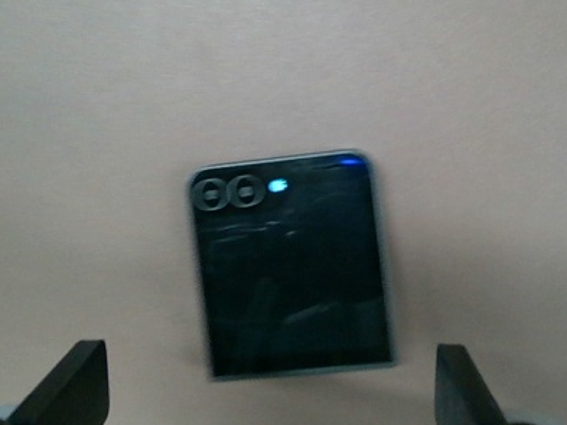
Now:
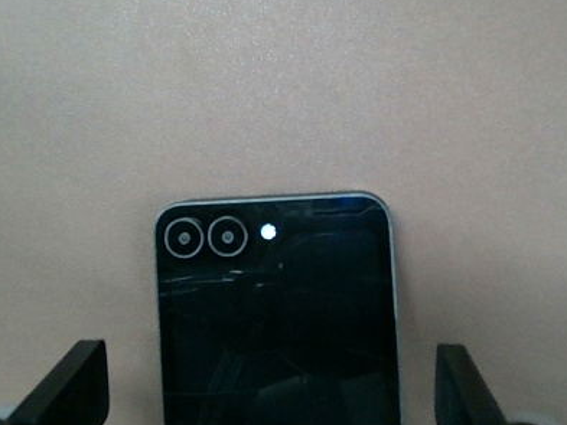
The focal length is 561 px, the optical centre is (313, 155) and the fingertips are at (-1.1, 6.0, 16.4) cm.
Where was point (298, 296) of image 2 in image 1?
[305, 237]
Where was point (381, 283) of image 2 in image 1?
[369, 222]
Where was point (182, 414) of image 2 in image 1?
[227, 331]
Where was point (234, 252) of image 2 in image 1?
[250, 203]
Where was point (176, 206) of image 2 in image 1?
[202, 170]
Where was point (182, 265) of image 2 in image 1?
[211, 216]
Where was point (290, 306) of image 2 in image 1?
[299, 244]
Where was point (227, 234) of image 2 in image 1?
[244, 189]
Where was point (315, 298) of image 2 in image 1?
[319, 238]
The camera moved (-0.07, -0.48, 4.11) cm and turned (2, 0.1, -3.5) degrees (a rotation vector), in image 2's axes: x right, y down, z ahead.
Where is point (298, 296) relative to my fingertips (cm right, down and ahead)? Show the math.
Same point in image 1: (305, 237)
Lens distortion: small
With the camera's turn undone = (305, 237) rotated by (-2, -0.1, 3.5) degrees = (298, 256)
Shift in y = 256 - 296 = -40 px
Pixels from centre = 256 - 155 = 101 px
Depth = (focal length * move down - pixels from centre * move ahead) / shift = (561 * (-0.48) - 101 * 4.11) / (-40) = (-269.28 - 415.11) / (-40) = -684.39 / (-40) = 17.1 cm
Right of the camera = (x - centre x) * depth / focal length = (298 - 313) * 17.1 / 561 = -0.5 cm
Down from the camera = (y - centre y) * depth / focal length = (296 - 155) * 17.1 / 561 = 4.3 cm
Offset = (right, down, depth) - fingertips = (-0.5, 4.3, 17.1) - (-1.1, 6.0, 16.4) = (0.6, -1.7, 0.7) cm
Would closing now pinch that exact spot? maybe
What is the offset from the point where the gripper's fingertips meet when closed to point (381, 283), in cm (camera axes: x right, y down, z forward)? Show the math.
Same point in image 1: (369, 222)
Lens distortion: small
With the camera's turn undone = (369, 222) rotated by (-2, -0.1, 3.5) degrees = (363, 245)
Shift in y = 245 - 283 = -38 px
Pixels from centre = 245 - 155 = 90 px
Depth = (focal length * move down - pixels from centre * move ahead) / shift = (561 * (-0.48) - 90 * 4.11) / (-38) = (-269.28 - 369.9) / (-38) = -639.18 / (-38) = 16.8 cm
Right of the camera = (x - centre x) * depth / focal length = (381 - 313) * 16.8 / 561 = 2.0 cm
Down from the camera = (y - centre y) * depth / focal length = (283 - 155) * 16.8 / 561 = 3.8 cm
Offset = (right, down, depth) - fingertips = (2.0, 3.8, 16.8) - (-1.1, 6.0, 16.4) = (3.1, -2.2, 0.4) cm
Would closing now pinch that exact spot? no
